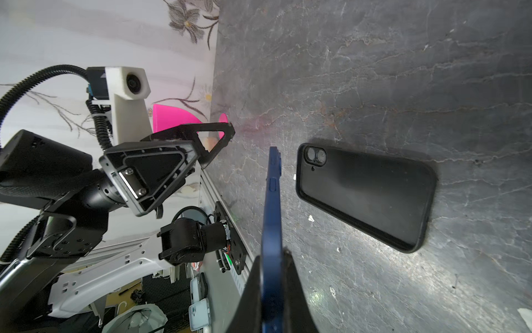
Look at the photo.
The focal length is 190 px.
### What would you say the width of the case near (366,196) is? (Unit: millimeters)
75 mm

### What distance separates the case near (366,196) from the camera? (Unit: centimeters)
19.4 cm

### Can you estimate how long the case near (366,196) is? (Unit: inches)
6.1 in

